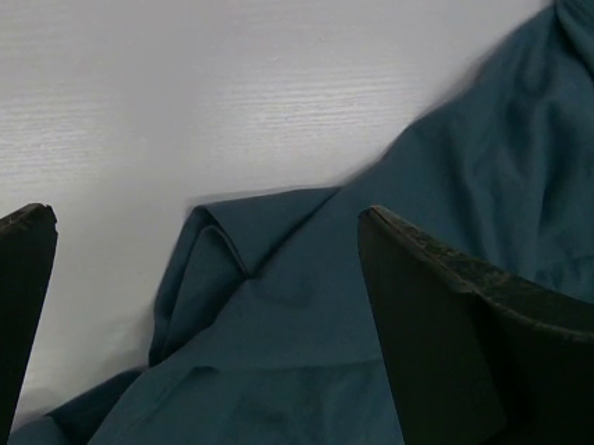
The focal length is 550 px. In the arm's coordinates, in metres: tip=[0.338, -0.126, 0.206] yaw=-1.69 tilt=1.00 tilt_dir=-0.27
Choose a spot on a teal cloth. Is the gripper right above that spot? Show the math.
Teal cloth: pixel (536, 173)
Where the gripper would land: (149, 207)
Offset right in the picture ≈ 0.256 m
Offset up in the picture ≈ 0.021 m
Picture right, in the arm's axes = (cos(yaw), sin(yaw)) = (cos(-1.69), sin(-1.69)) = (-0.119, -0.993)
Picture up, in the arm's axes = (-sin(yaw), cos(yaw)) = (0.993, -0.119)
Move = offset right · picture right + offset up · picture up = 0.256 · (-0.119, -0.993) + 0.021 · (0.993, -0.119) = (-0.010, -0.257) m
Target = tip + move = (0.338, -0.126) + (-0.010, -0.257) = (0.328, -0.383) m
Distance to move = √((-0.010)² + (-0.257)²) = 0.257 m
Lined up (within 0.02 m)? 0.257 ≥ 0.02, so no
